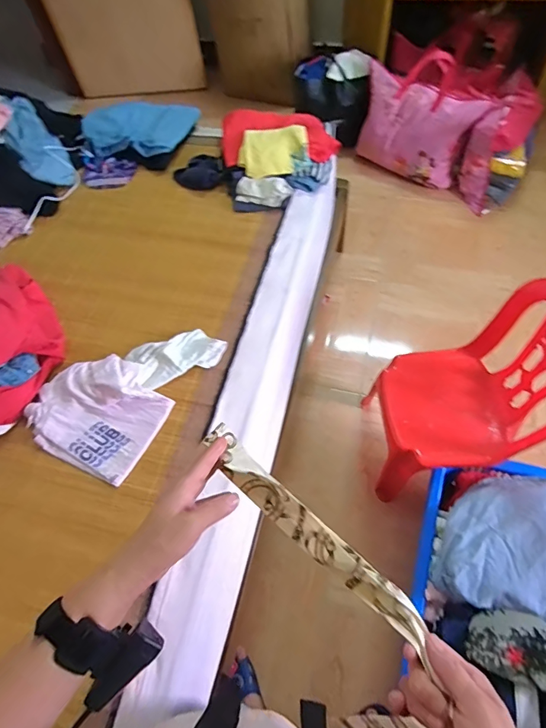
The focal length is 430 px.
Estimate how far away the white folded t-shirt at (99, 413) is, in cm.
90.1
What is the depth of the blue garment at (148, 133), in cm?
134.8
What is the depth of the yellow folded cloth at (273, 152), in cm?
122.2
